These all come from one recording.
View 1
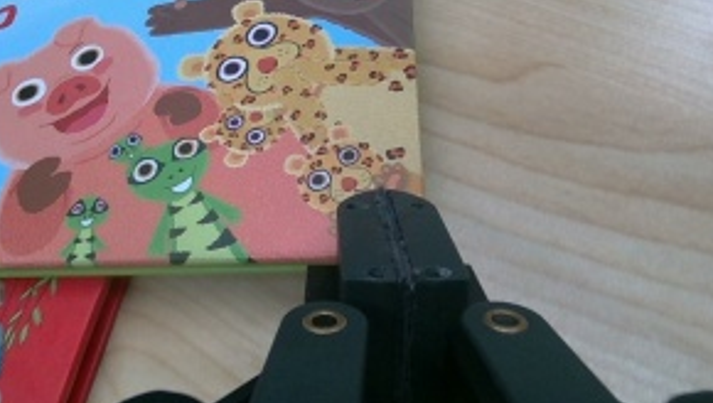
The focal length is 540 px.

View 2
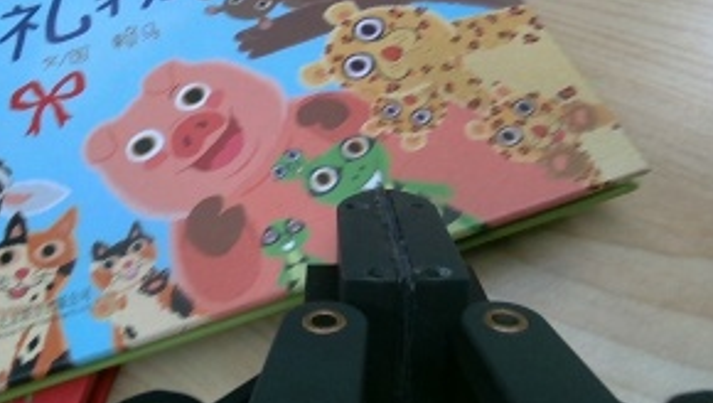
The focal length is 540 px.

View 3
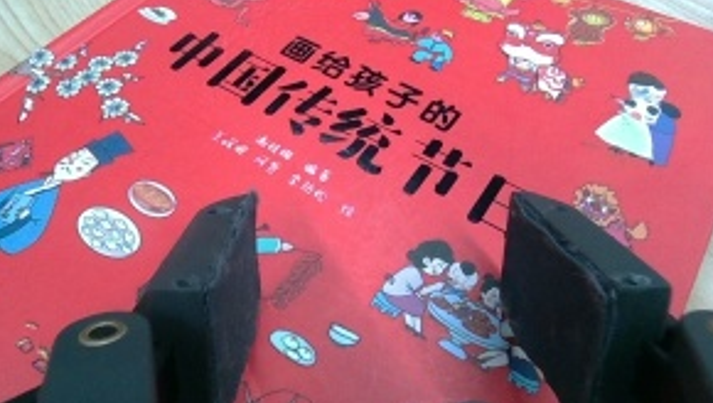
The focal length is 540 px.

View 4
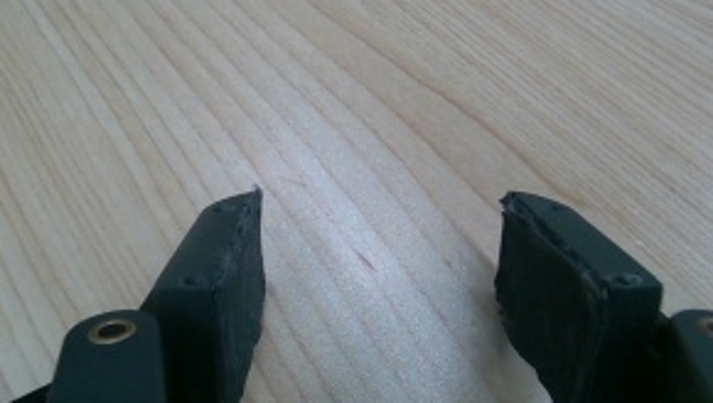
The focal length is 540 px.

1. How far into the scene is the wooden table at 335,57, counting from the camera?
0.145 m
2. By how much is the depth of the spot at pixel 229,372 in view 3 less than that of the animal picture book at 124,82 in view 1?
0.068 m
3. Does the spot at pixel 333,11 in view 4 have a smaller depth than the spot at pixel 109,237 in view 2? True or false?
False
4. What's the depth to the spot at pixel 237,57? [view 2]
0.143 m
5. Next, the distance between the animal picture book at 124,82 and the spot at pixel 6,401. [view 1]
0.083 m
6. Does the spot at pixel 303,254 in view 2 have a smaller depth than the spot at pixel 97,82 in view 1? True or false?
True
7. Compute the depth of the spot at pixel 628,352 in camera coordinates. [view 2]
0.114 m
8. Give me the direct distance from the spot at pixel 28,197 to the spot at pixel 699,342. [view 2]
0.155 m
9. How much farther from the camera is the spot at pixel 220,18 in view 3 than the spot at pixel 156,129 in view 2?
0.031 m
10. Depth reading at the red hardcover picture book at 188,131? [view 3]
0.135 m
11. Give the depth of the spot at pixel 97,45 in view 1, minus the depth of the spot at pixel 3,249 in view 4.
0.042 m
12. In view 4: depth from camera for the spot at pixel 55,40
0.146 m
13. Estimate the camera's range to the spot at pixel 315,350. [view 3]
0.103 m
